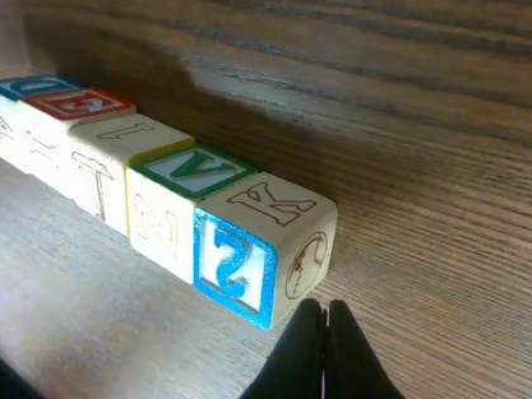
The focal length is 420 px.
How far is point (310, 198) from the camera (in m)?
0.125
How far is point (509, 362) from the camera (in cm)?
11.2
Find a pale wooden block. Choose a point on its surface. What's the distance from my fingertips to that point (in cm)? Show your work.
Where the fingertips would meet: pixel (320, 320), depth ~ 9.5 cm
Pale wooden block: pixel (264, 221), depth ~ 11.2 cm
Ahead = object depth - fingertip depth = 11.2 - 9.5 = 1.7 cm
Right of the fingertips ~ -1.5 cm
Down from the fingertips ~ -2.1 cm
Distance = sqrt(ahead**2 + right**2 + down**2) = sqrt(1.7**2 + (-1.5)**2 + (-2.1)**2) = 3.1 cm
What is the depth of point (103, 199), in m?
0.138
